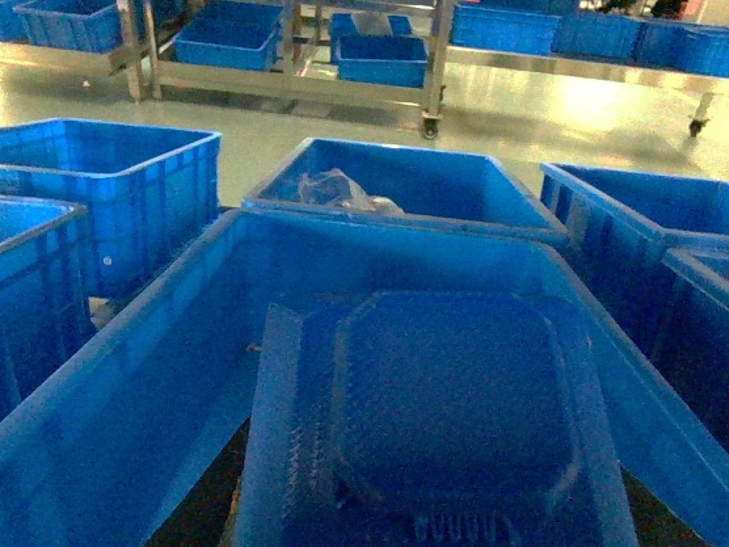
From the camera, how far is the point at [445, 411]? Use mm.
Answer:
Maybe 66mm.
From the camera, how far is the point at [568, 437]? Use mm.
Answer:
Maybe 65mm.
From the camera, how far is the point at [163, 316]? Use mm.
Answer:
Maybe 347mm.
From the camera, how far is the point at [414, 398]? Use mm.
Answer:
Maybe 67mm.
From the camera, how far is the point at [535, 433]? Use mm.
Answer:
Maybe 64mm.
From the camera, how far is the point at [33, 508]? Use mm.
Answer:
Maybe 219mm.
